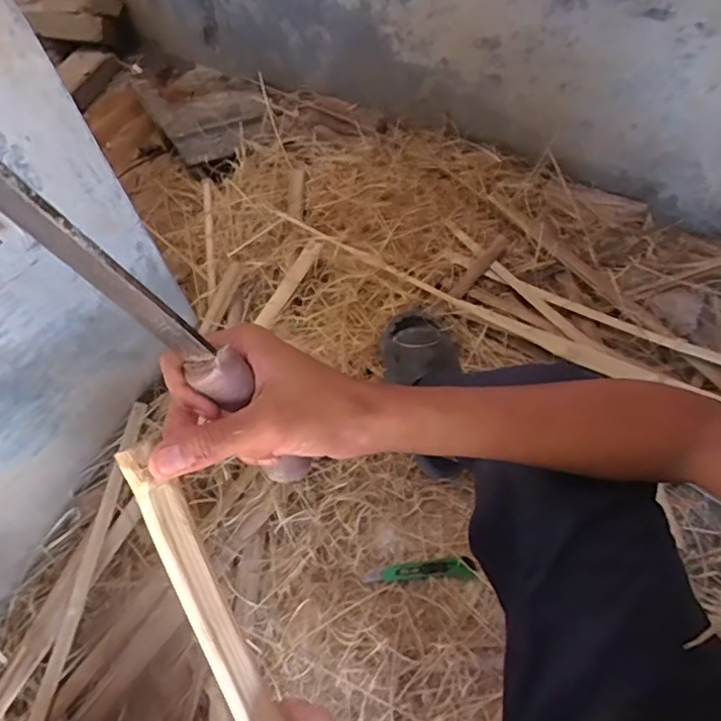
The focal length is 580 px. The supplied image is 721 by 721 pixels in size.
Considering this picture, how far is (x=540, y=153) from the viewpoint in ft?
3.875

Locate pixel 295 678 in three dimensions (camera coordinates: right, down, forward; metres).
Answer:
(-0.094, 0.458, 0.838)

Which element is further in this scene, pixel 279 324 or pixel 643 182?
pixel 643 182

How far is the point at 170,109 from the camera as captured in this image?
1378 millimetres

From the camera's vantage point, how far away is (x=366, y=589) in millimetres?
897

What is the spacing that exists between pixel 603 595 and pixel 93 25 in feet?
5.189

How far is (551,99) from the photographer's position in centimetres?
107.6

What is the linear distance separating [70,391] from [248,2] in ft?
3.134

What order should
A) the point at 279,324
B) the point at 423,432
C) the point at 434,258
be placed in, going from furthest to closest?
1. the point at 434,258
2. the point at 279,324
3. the point at 423,432

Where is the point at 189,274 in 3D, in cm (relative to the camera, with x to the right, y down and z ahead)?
(-34.4, -17.3, 116.6)

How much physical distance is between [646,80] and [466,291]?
484 millimetres

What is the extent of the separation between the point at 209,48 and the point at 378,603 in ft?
4.457

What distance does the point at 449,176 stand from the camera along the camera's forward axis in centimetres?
119.9

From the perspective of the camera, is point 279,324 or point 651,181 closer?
point 279,324

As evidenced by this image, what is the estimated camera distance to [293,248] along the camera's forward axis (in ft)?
3.722

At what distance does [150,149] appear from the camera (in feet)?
4.498

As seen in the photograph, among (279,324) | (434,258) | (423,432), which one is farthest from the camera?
(434,258)

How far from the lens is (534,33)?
1012 mm

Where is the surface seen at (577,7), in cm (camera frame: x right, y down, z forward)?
(35.7, -58.1, 95.5)

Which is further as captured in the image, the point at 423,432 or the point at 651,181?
the point at 651,181

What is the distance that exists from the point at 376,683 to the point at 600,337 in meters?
0.678

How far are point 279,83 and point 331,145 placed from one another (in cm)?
33.0

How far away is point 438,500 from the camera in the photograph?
955mm
